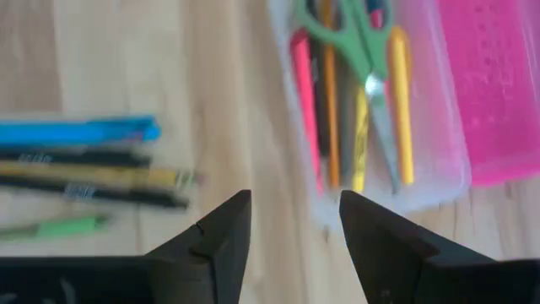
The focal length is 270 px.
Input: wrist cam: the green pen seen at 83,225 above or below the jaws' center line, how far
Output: Down 55 mm
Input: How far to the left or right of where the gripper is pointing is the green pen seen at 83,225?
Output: Left 140 mm
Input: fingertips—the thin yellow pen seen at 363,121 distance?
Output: 140 mm
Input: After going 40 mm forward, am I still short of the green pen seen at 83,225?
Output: Yes
